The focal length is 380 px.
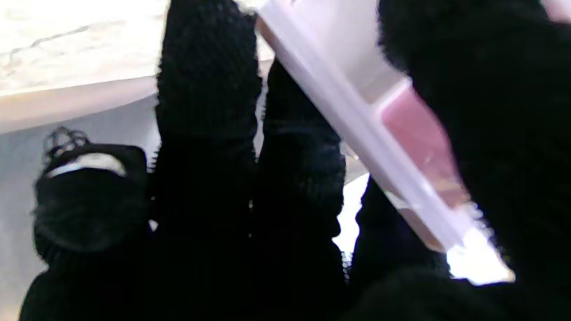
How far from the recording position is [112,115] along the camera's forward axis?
0.39m

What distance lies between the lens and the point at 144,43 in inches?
11.06

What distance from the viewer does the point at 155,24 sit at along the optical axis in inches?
9.57

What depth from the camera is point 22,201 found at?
0.32 m

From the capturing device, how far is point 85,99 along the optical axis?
37.0 cm

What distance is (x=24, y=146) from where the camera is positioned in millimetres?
332

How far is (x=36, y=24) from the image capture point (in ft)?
0.62

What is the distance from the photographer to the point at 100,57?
0.29m
